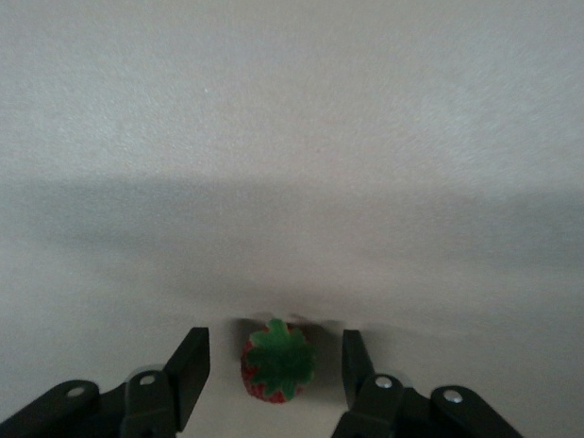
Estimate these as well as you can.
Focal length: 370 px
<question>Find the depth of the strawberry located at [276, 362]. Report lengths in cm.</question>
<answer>14.9 centimeters</answer>
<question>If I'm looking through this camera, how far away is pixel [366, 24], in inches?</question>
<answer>5.6 inches</answer>
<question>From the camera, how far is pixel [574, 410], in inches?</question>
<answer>6.0 inches</answer>
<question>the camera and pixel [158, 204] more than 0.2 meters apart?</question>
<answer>no</answer>
